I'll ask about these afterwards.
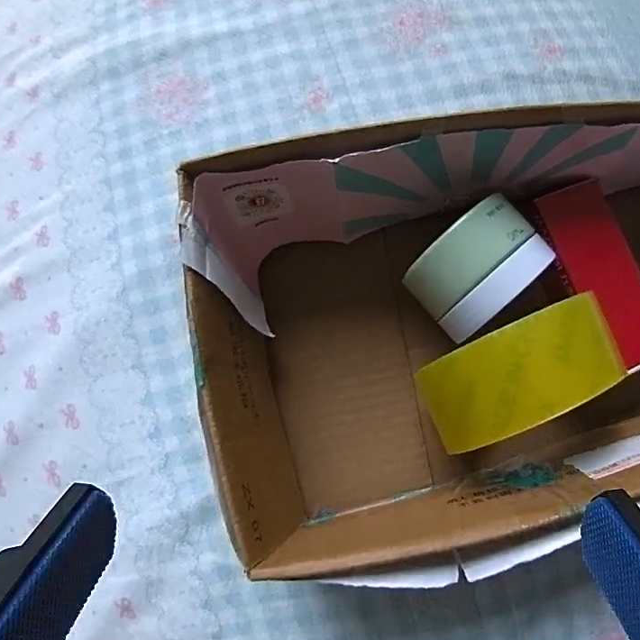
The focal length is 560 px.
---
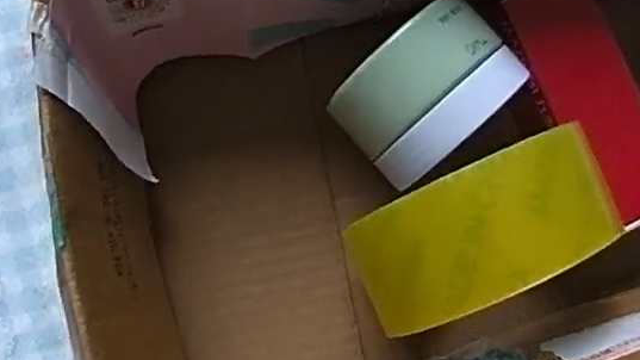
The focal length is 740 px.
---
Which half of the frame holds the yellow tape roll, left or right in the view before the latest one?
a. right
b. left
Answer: a
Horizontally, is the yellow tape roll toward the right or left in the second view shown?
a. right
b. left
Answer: a
